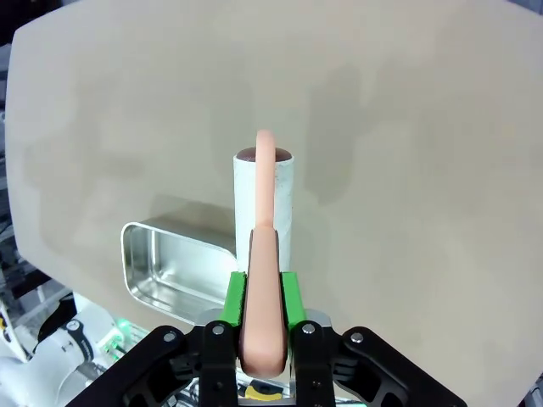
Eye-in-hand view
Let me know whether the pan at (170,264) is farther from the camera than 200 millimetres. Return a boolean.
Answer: True
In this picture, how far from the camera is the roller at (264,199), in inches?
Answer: About 7.0 inches.
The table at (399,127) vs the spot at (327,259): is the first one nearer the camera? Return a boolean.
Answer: True
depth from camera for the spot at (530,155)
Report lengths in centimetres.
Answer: It's roughly 26.6 centimetres from the lens.
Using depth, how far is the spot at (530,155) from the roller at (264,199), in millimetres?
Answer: Looks like 327 millimetres.
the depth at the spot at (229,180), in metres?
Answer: Around 0.385 metres.
